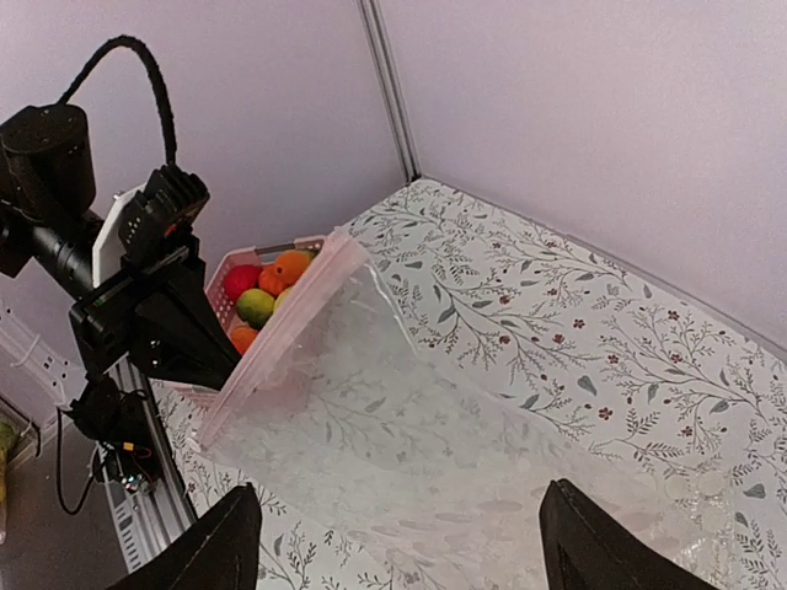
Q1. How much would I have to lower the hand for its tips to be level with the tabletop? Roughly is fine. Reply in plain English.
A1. I'd estimate 14 inches.

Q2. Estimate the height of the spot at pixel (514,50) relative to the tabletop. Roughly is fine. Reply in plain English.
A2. It's 12 inches up.

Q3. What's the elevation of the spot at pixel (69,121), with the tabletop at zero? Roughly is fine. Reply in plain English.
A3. Its height is 18 inches.

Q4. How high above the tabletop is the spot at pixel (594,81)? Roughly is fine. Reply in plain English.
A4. It's 11 inches up.

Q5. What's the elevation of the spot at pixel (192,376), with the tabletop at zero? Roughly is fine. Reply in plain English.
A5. Its height is 11 inches.

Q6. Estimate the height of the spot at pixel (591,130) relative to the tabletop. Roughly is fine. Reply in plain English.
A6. It's 8 inches up.

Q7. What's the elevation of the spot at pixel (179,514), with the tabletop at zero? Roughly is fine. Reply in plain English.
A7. It's 0 inches up.

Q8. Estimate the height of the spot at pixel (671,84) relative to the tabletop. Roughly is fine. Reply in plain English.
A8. Its height is 12 inches.

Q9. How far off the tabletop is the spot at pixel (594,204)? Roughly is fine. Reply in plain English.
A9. Its height is 3 inches.

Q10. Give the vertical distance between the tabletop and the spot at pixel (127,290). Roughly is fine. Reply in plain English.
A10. It's 14 inches up.

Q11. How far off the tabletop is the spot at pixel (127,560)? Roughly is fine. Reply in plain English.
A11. It's 0 inches up.

